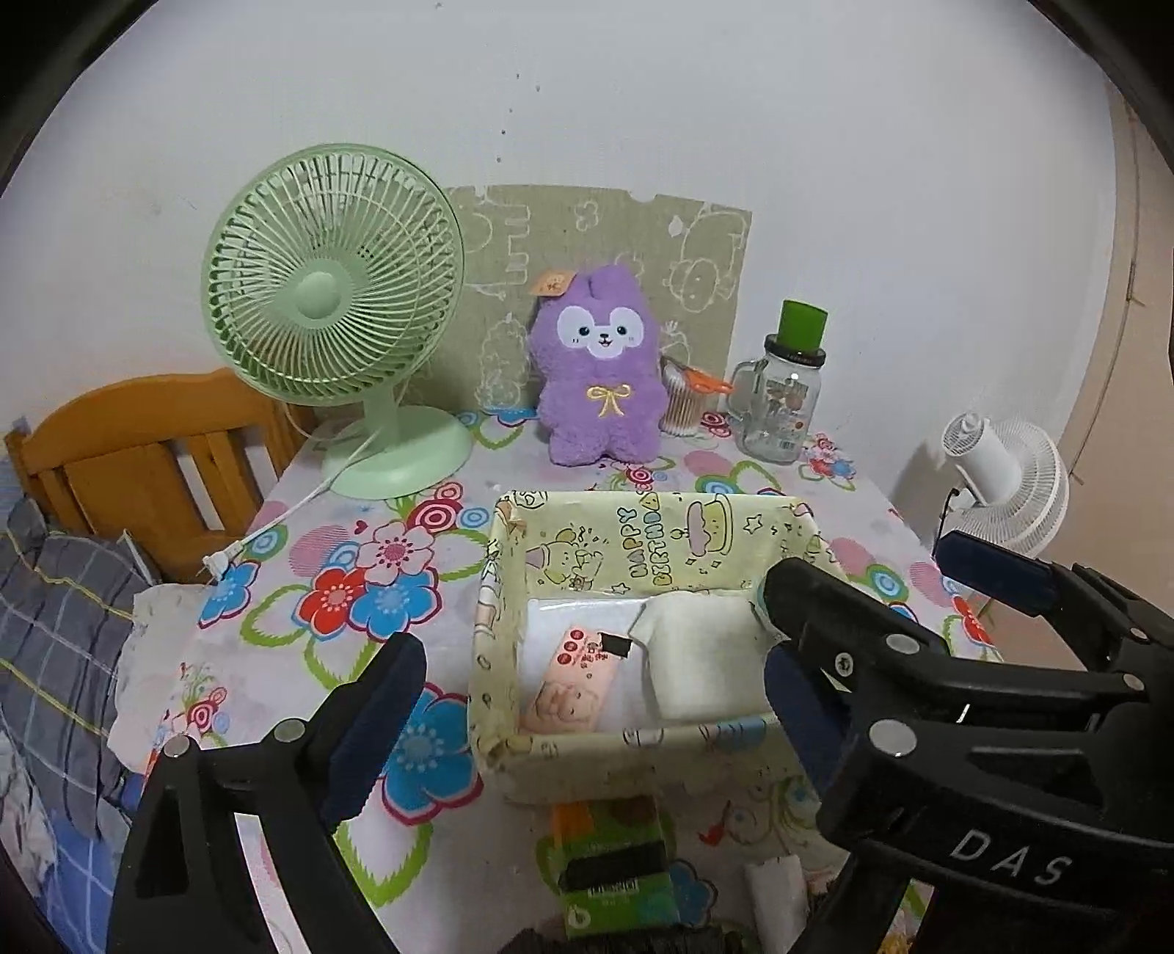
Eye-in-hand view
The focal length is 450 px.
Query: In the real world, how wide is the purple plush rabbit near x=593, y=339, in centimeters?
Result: 12.2 centimeters.
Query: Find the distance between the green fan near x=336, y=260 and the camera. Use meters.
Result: 0.236 meters.
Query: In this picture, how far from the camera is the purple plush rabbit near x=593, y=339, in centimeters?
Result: 43.0 centimeters.
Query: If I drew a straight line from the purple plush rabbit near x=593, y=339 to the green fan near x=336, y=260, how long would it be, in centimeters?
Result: 26.2 centimeters.
